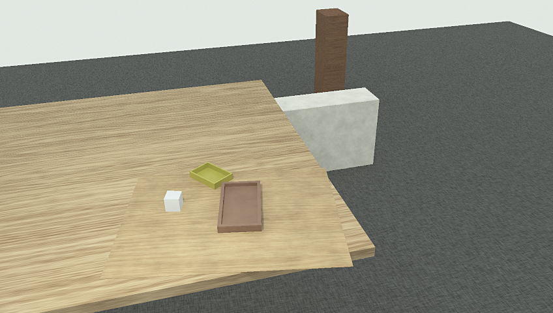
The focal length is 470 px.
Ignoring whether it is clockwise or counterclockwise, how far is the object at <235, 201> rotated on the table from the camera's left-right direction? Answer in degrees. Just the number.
87
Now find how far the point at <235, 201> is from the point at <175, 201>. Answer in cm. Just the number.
14.2
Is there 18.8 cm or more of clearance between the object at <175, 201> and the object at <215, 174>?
no
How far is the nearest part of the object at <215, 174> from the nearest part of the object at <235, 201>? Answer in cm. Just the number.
0.9
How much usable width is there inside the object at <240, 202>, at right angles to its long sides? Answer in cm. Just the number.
8.1
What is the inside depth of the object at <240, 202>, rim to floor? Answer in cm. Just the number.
1.0
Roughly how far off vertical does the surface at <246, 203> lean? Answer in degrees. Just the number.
90
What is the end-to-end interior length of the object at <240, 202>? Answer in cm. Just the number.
16.5
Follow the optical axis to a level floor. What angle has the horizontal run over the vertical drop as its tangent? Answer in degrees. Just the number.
61
